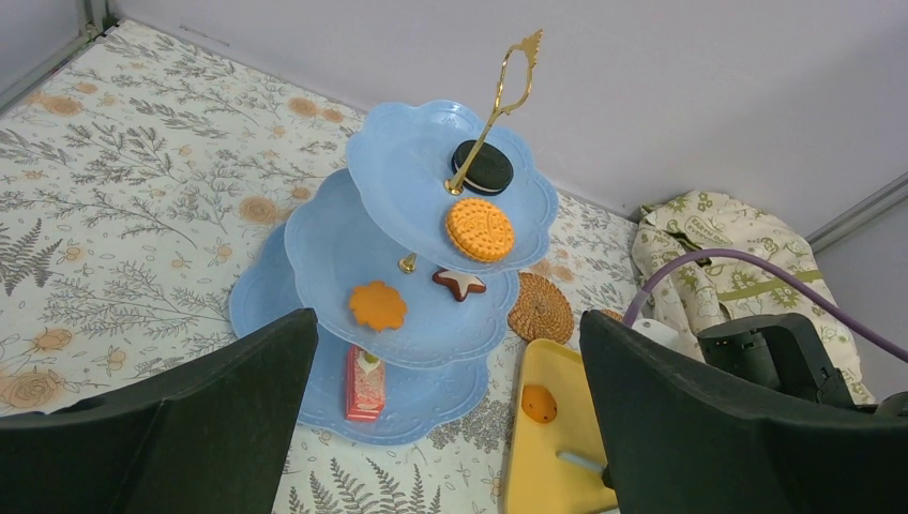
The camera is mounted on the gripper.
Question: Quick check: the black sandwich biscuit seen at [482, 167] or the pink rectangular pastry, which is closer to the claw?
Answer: The black sandwich biscuit

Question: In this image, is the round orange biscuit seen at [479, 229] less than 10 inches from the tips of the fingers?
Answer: Yep

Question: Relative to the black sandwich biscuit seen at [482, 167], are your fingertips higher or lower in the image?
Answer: Lower

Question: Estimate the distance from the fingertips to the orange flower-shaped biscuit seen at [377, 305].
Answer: 8.1 inches

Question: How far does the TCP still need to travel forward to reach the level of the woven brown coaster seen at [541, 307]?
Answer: 9.7 inches

